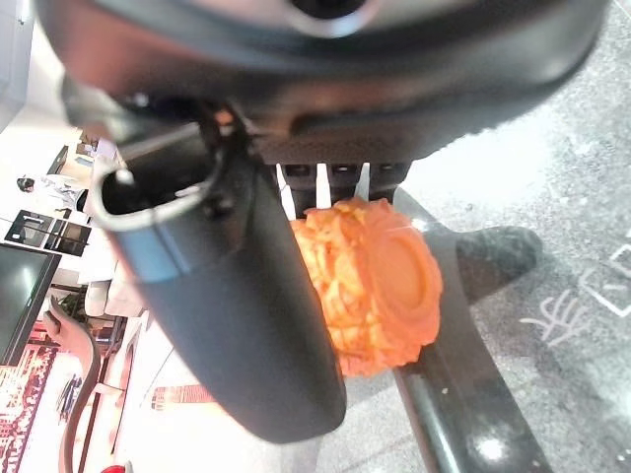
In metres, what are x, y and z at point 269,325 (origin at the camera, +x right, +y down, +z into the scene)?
(-0.009, 0.016, 0.060)

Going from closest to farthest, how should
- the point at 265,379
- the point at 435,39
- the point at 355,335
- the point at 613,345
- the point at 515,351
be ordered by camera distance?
the point at 435,39 < the point at 265,379 < the point at 355,335 < the point at 613,345 < the point at 515,351

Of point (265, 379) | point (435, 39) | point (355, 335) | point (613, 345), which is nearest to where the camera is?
point (435, 39)

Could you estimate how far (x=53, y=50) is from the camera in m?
0.048

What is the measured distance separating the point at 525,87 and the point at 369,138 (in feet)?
0.093

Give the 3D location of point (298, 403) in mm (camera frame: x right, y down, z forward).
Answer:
(-4, 39, 73)

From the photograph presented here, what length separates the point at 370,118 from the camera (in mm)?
56

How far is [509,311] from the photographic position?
15.0 cm

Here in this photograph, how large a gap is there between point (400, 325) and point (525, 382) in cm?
8.7

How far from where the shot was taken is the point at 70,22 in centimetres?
4.2

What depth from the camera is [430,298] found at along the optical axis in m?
0.106

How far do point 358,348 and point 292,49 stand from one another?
81mm

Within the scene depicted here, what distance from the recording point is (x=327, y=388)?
7.7 centimetres

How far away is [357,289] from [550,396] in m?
0.108

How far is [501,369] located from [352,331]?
99mm

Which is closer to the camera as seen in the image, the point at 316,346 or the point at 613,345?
the point at 316,346

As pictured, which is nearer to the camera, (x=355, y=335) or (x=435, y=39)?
(x=435, y=39)

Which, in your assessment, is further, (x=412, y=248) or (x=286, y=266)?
(x=412, y=248)

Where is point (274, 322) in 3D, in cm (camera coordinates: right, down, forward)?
(-0.8, 1.6, 6.1)

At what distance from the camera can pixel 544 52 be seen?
4.7 centimetres

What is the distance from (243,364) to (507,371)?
139 mm

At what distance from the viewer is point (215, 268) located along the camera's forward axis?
0.050 metres

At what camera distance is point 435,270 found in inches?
4.35
